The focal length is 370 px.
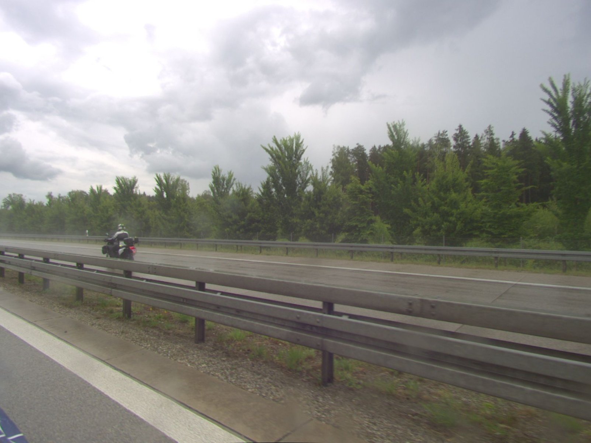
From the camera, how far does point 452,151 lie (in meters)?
17.9

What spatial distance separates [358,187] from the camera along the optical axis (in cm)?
2119

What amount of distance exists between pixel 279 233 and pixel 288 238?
4.61ft

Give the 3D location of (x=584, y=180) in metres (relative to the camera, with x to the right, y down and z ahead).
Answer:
(11.28, -1.57, 15.00)

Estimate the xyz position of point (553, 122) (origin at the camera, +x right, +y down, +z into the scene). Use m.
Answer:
(10.21, -3.82, 15.13)

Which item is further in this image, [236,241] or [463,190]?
[236,241]

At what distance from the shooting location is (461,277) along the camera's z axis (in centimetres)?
1148

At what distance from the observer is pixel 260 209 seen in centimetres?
2624

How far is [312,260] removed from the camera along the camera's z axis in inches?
678

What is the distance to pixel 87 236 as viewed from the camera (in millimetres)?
43689

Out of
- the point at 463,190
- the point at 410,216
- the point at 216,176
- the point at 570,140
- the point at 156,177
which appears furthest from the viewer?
the point at 156,177

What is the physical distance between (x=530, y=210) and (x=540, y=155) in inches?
89.3

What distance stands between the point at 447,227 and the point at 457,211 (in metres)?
0.89

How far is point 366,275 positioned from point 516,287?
4200 millimetres

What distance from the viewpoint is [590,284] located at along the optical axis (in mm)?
9927

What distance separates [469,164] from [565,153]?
12.1 ft

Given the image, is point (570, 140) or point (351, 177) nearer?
point (570, 140)

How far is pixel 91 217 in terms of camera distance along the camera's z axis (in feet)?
136

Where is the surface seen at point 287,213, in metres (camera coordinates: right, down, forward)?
(-0.54, -0.53, 23.94)

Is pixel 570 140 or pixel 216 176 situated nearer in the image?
pixel 570 140

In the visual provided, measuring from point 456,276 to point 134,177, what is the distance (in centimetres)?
3453

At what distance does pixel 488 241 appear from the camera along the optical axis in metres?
17.8

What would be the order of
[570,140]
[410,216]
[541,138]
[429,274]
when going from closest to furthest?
[429,274] → [570,140] → [541,138] → [410,216]
